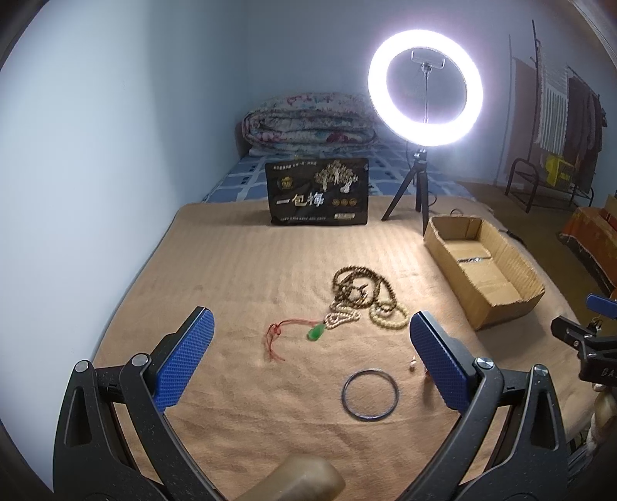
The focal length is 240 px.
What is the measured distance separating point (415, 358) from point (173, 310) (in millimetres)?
396

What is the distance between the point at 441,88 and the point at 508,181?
1.873 m

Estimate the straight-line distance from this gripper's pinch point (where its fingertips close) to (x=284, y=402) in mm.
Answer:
198

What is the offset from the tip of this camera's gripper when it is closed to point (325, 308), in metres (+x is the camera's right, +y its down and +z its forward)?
(0.026, 0.069, 0.235)

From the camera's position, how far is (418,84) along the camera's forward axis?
0.380 metres

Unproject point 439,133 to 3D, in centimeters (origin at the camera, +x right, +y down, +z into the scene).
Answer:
(28.6, -24.0, 42.4)

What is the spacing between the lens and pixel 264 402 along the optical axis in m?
0.242

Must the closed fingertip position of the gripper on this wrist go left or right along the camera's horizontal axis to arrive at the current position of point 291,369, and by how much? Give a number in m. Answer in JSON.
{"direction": "left", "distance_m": 0.023}

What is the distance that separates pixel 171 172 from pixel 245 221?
0.901ft

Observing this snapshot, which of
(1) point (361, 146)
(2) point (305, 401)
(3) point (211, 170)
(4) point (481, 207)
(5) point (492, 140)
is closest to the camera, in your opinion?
(2) point (305, 401)

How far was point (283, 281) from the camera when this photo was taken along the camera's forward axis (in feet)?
1.371

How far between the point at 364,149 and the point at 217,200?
2.813ft

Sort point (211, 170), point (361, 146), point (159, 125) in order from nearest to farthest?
point (159, 125) < point (211, 170) < point (361, 146)

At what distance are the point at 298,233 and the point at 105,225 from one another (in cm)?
42.7

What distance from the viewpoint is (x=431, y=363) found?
7.9cm

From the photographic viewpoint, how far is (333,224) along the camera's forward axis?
566 millimetres

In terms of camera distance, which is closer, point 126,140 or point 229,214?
point 126,140

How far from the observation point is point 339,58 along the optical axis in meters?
1.216

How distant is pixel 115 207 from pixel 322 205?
0.469 meters

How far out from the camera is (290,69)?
49.78 inches

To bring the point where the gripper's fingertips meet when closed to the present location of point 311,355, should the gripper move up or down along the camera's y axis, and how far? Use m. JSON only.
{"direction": "down", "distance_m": 0.118}

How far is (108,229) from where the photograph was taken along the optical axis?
346mm

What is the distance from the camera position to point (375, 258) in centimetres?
46.1

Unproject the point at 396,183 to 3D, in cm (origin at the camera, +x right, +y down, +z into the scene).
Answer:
(32.7, -22.4, 83.0)

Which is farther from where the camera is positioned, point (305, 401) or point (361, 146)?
point (361, 146)

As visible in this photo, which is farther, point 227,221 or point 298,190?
point 227,221

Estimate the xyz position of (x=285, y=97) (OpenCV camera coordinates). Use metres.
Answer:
(-0.123, -0.747, 1.053)
